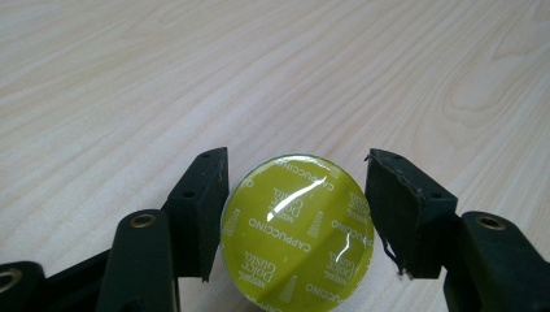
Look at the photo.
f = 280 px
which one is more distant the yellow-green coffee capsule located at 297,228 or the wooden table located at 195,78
That's the wooden table.
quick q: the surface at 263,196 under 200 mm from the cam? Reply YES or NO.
YES
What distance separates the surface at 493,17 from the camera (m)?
Maybe 0.236 m.
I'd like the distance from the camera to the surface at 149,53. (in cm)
Looks like 16.7 cm.
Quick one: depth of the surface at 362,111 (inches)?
6.7 in from the camera.
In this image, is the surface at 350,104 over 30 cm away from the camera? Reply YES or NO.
NO
